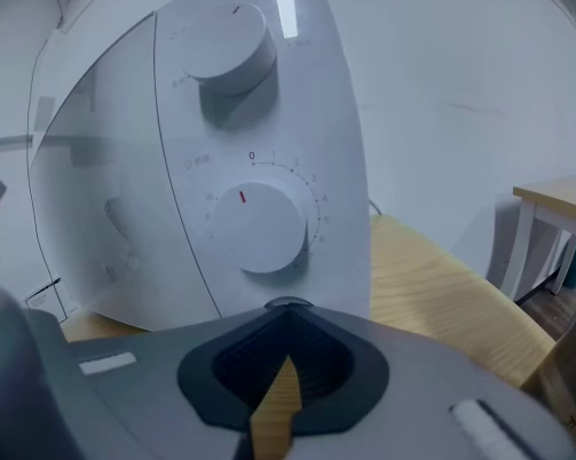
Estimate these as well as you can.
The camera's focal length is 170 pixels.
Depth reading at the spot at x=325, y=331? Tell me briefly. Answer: The spot at x=325, y=331 has a depth from the camera of 7.7 cm.
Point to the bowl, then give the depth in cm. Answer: I can't find the bowl in this picture.
